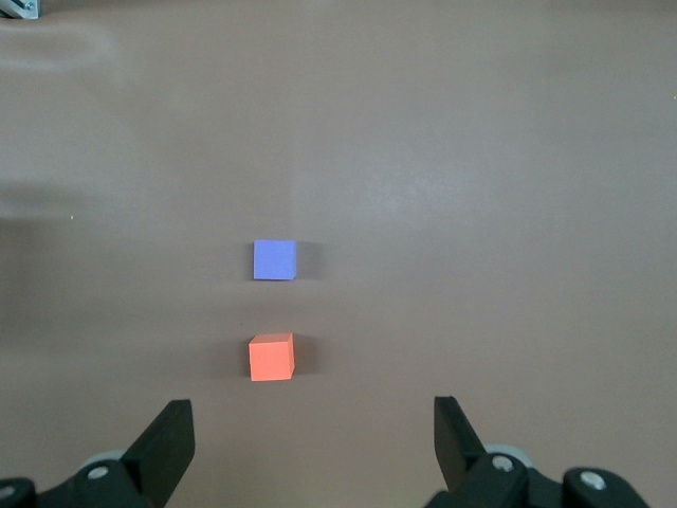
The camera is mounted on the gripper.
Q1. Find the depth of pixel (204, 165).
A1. It's roughly 683 mm from the lens.

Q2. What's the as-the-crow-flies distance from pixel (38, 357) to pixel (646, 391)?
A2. The distance is about 1066 mm.

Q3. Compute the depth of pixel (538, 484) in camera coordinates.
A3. Somewhere near 103 mm.

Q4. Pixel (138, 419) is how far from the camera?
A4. It's about 712 mm away.

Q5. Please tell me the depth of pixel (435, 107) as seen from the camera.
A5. That's 680 mm.

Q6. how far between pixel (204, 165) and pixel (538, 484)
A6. Estimated: 677 mm.

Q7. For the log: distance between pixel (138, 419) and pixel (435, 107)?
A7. Best guess: 742 mm.

